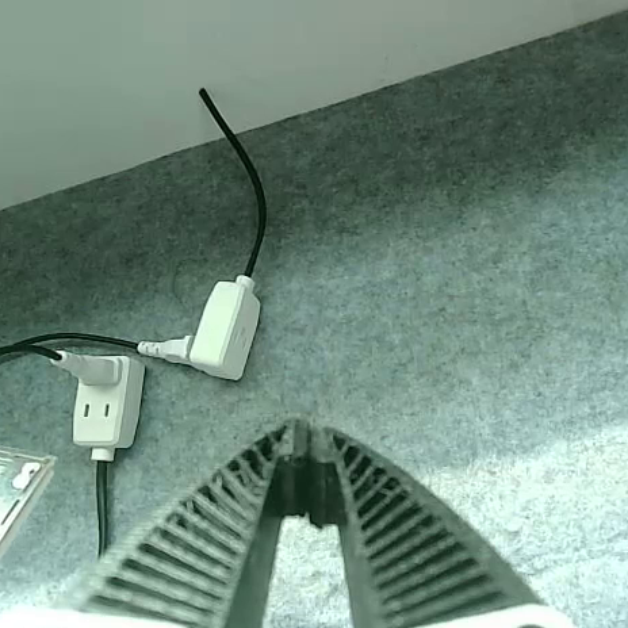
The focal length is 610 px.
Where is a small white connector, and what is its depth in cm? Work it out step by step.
Location: (111, 379)
Opposite edges: (92, 457), (98, 356)
Span in the image = √((98 - 92)² + (457 - 356)²) = 101 px
True span ≈ 5.5 cm
Depth = focal length · true span / span in the image = 610 · 5.5 / 101 = 33.2 cm
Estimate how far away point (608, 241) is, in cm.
33.9
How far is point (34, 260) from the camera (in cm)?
40.2
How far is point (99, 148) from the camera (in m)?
0.40
